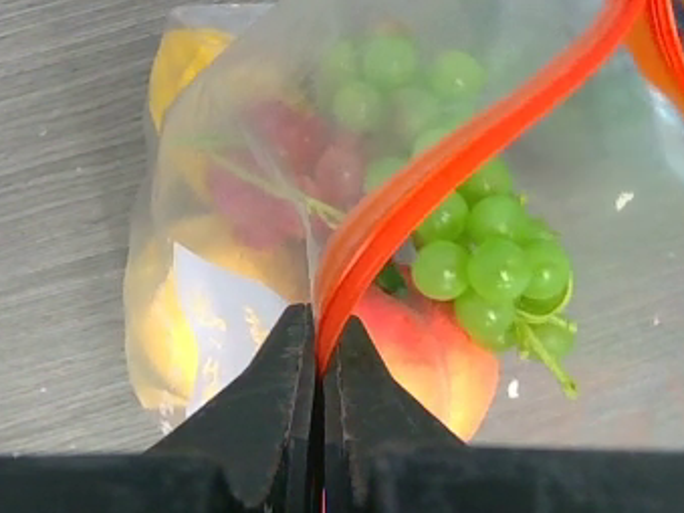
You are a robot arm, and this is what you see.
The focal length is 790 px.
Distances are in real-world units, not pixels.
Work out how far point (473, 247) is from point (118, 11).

20.1 cm

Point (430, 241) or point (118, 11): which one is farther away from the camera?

point (118, 11)

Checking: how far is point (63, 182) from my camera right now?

35.3 cm

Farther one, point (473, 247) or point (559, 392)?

point (559, 392)

